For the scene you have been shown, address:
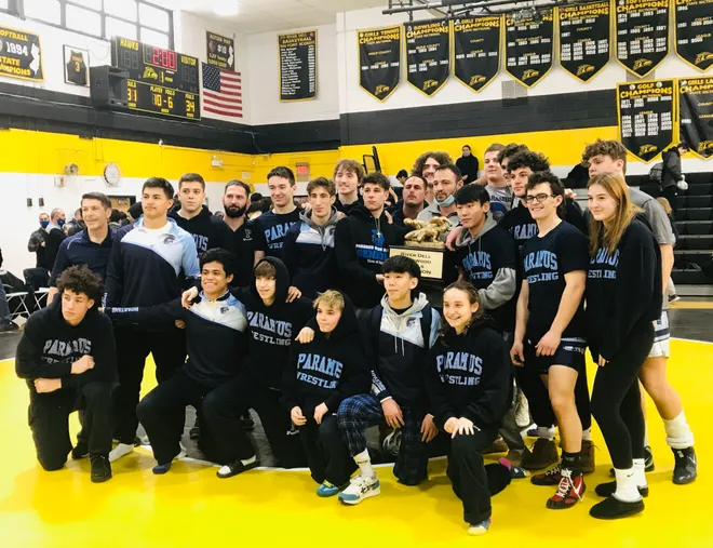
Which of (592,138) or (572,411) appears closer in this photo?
(572,411)

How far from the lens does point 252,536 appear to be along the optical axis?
10.2 feet

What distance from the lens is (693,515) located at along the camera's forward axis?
318 cm

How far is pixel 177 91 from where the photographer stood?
15281mm

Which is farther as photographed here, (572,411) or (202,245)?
(202,245)

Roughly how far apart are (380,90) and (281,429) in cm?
1254

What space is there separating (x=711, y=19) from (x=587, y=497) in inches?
493

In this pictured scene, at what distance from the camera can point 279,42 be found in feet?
60.1

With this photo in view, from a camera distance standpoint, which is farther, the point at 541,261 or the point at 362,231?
the point at 362,231

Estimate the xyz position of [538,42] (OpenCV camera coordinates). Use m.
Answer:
(3.93, -4.99, 13.80)

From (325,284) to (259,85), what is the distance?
1555 cm

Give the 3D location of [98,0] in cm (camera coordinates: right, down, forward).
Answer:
(-567, -602, 1409)

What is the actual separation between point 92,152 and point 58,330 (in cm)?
1084

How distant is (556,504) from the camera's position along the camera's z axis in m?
3.29

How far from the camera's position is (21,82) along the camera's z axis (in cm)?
1220

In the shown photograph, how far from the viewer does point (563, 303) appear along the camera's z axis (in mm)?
3352

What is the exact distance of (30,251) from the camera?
10.9 meters

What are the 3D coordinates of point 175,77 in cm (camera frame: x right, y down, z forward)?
(-428, -465, 1514)

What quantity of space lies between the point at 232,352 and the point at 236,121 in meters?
15.3

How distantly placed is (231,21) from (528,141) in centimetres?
887

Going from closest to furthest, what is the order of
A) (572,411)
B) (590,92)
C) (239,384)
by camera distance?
(572,411) < (239,384) < (590,92)

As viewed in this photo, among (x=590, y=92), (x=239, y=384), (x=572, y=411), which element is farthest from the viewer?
(x=590, y=92)

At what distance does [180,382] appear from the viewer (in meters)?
4.07
